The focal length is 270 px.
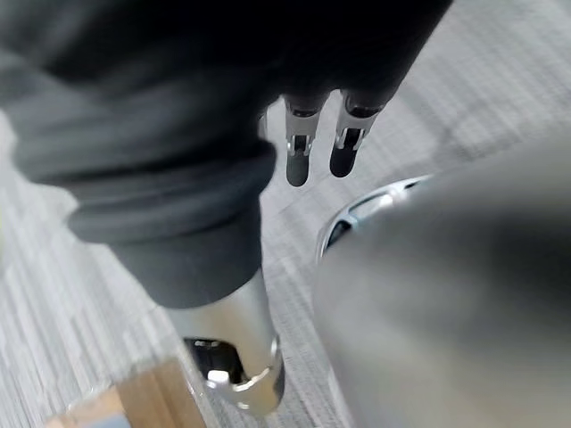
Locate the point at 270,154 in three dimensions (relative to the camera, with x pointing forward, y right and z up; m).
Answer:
(0.060, -0.002, 0.015)

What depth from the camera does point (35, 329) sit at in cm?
100.3

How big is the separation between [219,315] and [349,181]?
20.18 inches

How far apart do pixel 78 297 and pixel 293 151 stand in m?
1.040

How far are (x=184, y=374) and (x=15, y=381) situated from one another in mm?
928

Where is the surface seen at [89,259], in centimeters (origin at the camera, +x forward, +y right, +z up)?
(87.3, -60.3, -12.1)

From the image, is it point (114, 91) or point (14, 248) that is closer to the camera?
point (114, 91)

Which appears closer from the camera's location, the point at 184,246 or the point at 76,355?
the point at 184,246

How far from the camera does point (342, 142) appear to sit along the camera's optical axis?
6.07 inches

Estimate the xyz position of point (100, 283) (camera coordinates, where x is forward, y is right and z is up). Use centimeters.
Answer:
(84.9, -55.3, -19.0)

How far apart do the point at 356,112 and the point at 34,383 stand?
1450 millimetres

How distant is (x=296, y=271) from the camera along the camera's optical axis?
57.9cm

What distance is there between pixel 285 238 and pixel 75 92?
556 millimetres

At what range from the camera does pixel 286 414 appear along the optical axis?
57.9cm

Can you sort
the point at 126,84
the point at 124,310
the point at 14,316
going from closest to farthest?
the point at 126,84
the point at 124,310
the point at 14,316

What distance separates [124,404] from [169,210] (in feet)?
2.864

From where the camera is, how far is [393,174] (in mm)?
512

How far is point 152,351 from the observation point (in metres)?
0.744

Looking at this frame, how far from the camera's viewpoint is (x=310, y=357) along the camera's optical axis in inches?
22.08

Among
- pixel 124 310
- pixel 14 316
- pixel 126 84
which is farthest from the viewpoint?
pixel 14 316

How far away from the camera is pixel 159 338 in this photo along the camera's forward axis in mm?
736

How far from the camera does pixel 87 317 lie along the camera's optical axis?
87.1cm
